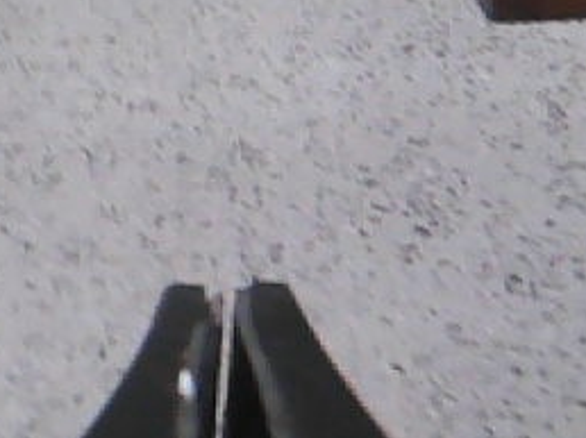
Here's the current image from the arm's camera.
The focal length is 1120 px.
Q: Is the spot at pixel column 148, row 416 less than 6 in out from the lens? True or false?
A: True.
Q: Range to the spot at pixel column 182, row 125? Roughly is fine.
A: 24 cm.
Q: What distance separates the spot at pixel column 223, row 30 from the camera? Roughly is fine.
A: 27 cm.
